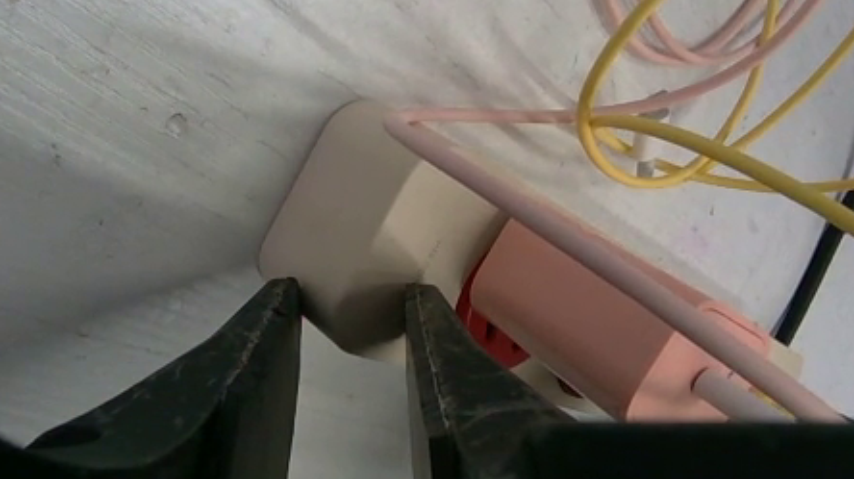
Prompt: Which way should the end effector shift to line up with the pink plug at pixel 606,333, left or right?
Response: right

